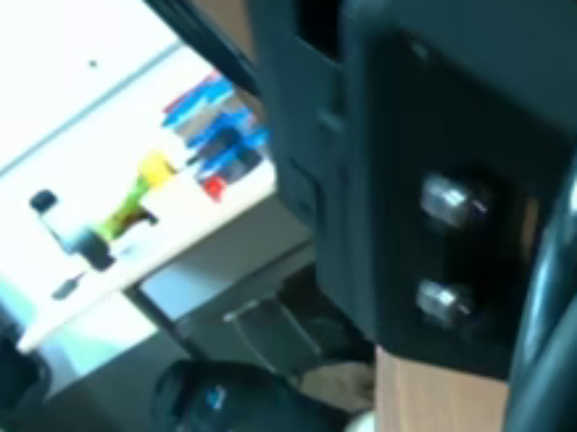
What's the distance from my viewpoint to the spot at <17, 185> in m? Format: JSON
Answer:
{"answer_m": 2.64}
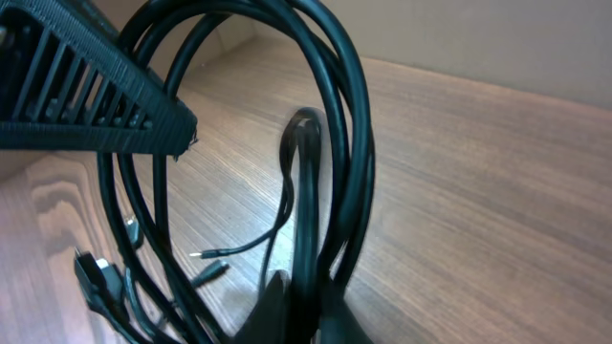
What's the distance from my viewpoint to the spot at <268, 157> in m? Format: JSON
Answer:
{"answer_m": 0.49}
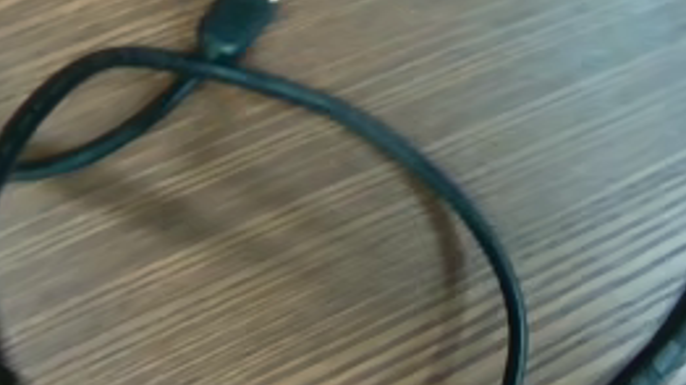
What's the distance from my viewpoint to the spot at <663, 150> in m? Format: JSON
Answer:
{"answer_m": 0.28}
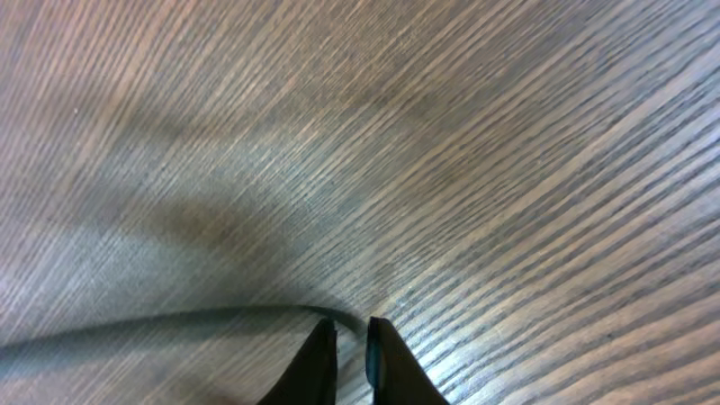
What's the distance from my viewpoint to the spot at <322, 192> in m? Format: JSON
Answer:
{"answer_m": 0.13}
